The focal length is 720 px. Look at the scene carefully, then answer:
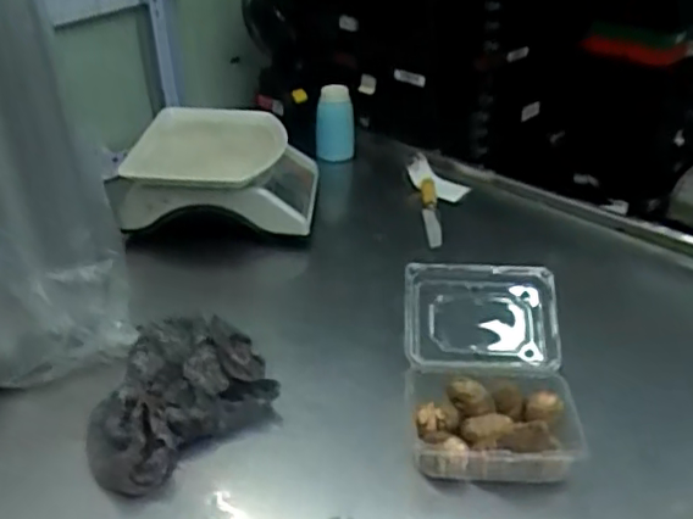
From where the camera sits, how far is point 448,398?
759mm

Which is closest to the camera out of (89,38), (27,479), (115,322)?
(27,479)

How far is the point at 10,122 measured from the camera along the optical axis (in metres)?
0.73

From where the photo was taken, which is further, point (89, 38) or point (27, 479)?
point (89, 38)

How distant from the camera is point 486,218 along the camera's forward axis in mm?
1187

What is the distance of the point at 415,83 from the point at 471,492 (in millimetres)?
838

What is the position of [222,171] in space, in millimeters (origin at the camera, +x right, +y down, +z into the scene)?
(-194, -138, 1130)

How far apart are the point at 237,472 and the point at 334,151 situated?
744 mm

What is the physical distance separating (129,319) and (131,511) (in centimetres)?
23.9

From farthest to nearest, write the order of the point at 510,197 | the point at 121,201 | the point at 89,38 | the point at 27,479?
the point at 89,38
the point at 510,197
the point at 121,201
the point at 27,479

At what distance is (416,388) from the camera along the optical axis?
0.78 meters

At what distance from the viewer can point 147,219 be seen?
1016 mm

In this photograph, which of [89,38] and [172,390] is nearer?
[172,390]

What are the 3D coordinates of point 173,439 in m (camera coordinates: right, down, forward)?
(-0.172, 0.179, 0.717)

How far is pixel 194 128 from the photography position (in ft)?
3.55

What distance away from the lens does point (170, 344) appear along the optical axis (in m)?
0.83

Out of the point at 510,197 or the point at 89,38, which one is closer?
the point at 510,197

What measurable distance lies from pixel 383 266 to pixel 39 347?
0.44 m

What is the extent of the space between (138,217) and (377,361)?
41.0 centimetres

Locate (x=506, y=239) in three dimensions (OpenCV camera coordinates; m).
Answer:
(0.258, -0.032, 1.159)

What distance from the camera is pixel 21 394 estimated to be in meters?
0.81

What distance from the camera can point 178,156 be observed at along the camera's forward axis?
1.13 m

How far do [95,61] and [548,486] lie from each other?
3.774ft
